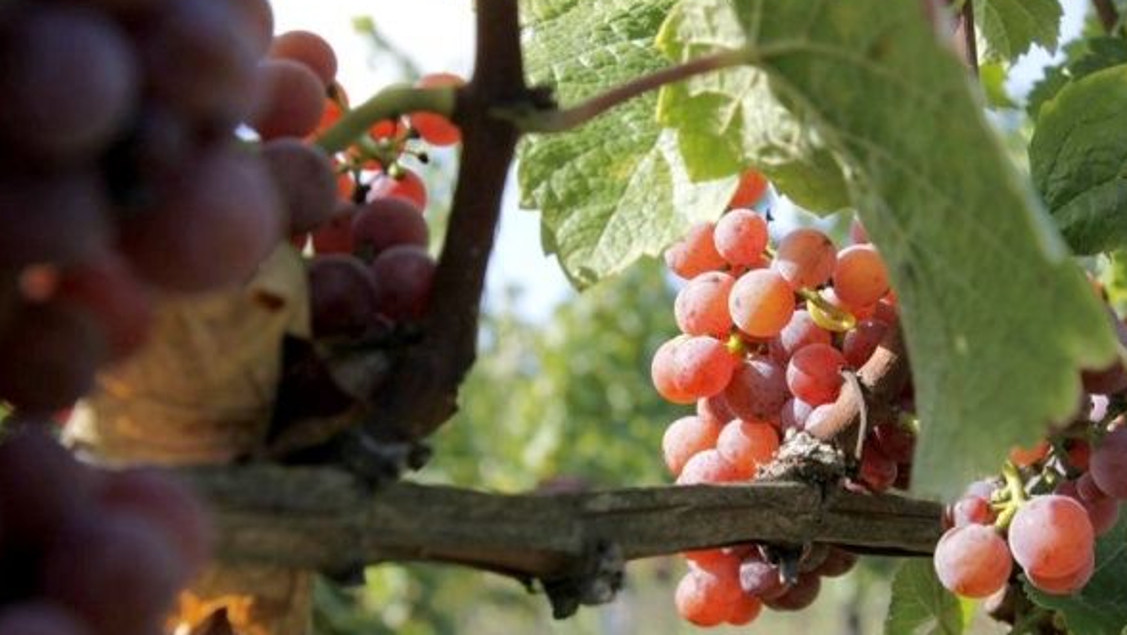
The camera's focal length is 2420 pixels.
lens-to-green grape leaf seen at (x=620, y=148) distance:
23.1 inches
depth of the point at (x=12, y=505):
14.1 inches
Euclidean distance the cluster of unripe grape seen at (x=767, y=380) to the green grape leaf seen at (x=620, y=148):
2.6 inches
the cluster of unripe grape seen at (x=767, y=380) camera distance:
22.9 inches
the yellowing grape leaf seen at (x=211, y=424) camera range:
16.3 inches
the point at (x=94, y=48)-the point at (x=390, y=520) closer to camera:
the point at (x=94, y=48)
